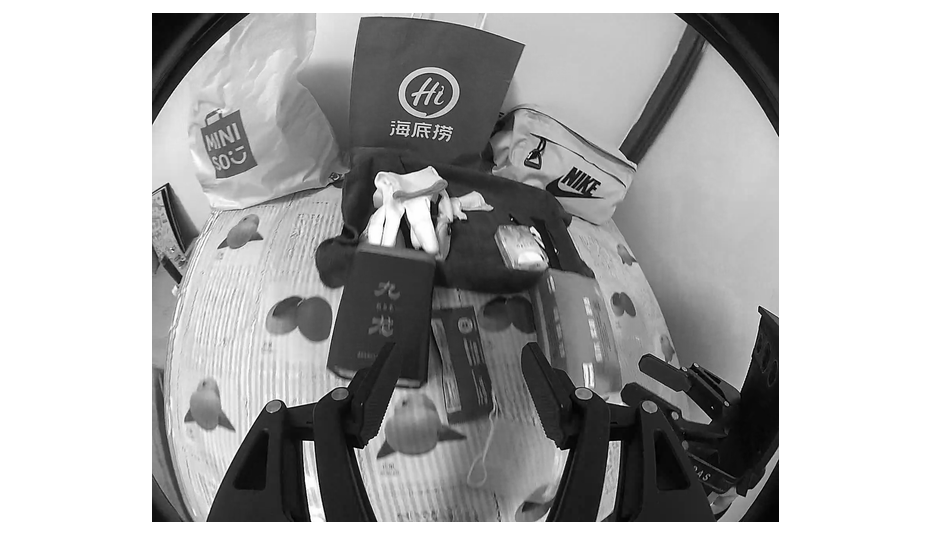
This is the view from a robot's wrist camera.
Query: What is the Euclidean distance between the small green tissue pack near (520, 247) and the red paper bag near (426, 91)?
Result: 26.1 centimetres
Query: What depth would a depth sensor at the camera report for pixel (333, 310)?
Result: 23.2 centimetres
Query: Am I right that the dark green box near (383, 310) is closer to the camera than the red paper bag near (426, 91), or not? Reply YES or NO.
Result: YES
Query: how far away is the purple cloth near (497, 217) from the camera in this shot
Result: 37.7 centimetres
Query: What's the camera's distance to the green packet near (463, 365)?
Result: 23.9 centimetres
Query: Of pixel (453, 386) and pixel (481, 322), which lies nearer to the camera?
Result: Pixel (453, 386)
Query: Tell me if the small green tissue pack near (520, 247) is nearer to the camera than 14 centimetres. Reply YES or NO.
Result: NO
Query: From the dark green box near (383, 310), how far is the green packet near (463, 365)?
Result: 10.5 centimetres
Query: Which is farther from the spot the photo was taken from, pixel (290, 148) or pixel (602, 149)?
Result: Pixel (602, 149)
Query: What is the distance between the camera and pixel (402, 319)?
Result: 18.6 centimetres
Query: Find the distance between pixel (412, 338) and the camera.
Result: 18.0 centimetres
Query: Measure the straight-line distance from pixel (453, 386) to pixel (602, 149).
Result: 50.7 centimetres
